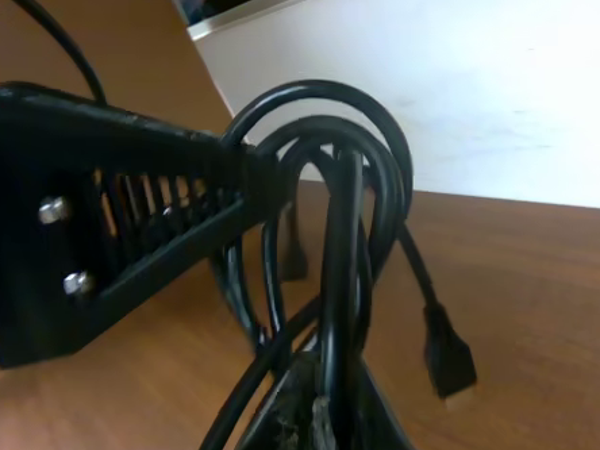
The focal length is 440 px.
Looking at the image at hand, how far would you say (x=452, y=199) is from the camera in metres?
0.725

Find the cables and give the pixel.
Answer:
(342, 225)

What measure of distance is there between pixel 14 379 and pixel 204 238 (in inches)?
35.59

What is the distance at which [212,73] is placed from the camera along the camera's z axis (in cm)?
105.2

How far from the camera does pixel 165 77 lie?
98.4 cm

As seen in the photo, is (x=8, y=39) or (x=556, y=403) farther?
(x=8, y=39)

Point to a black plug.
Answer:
[452, 361]

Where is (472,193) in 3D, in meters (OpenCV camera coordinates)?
(0.285, -0.051, 0.703)

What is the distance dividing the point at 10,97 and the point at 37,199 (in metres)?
0.023

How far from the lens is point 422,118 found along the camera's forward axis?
68.4 cm

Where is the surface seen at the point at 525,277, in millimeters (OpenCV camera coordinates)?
(279, 65, 520)

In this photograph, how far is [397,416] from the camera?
1.460 feet

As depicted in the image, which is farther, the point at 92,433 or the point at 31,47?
the point at 31,47

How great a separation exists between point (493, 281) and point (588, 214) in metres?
0.170

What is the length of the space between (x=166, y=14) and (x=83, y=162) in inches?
39.38

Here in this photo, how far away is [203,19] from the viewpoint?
1025 mm

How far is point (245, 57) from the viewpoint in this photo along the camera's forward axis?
92.3 cm

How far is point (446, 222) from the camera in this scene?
2.228ft

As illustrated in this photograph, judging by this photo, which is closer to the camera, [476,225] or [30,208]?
[30,208]
